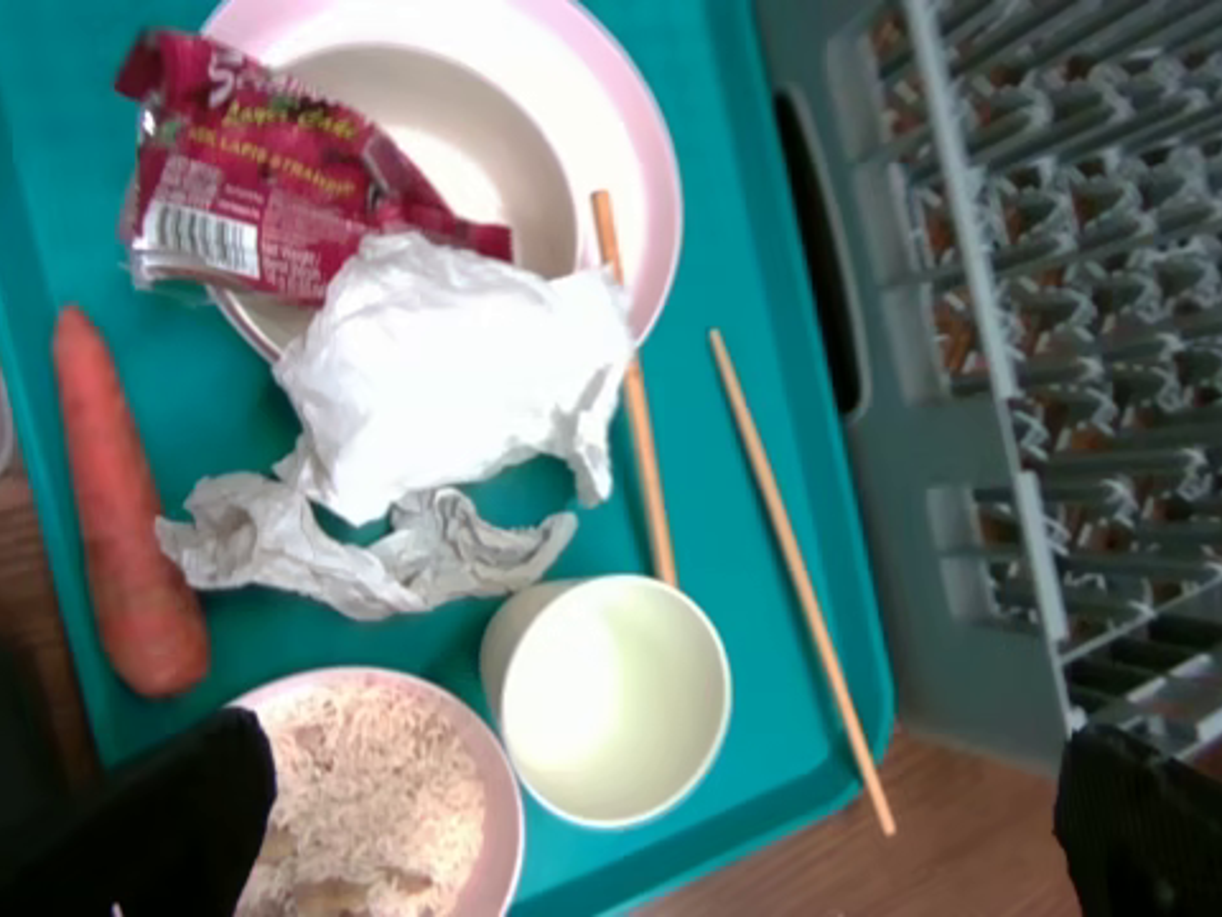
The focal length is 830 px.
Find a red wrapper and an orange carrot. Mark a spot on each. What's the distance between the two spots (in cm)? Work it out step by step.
Red wrapper: pixel (271, 177), depth ~ 25.8 cm
Orange carrot: pixel (146, 610), depth ~ 25.9 cm
Difference across the image ~ 14.2 cm
Depth difference = 25.9 - 25.8 = 0.1 cm
Distance = sqrt(difference across the image**2 + depth difference**2) = sqrt(14.2**2 + 0.1**2) = 14.2 cm
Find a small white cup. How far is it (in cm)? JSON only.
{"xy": [604, 653], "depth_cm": 29.2}
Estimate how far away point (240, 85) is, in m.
0.234
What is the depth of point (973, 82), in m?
0.429
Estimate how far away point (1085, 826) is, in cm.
8.9
